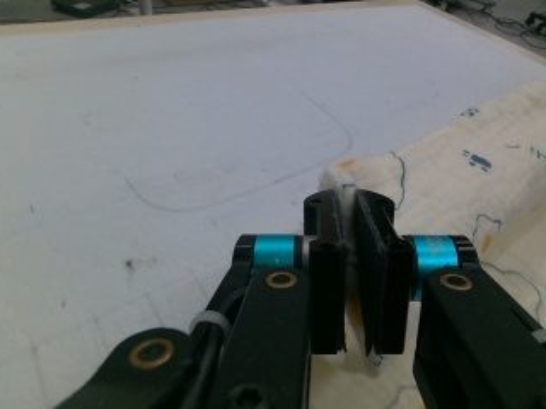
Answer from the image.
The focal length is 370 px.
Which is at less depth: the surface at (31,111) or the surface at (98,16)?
surface at (31,111)
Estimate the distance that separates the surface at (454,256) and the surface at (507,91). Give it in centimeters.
35.1
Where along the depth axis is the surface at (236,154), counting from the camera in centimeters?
22.6
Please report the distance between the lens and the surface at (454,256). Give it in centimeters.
7.7
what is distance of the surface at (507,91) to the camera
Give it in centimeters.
34.3
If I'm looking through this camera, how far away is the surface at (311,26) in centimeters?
39.5
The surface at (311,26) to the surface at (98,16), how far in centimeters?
192.1
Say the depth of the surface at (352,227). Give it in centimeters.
9.6
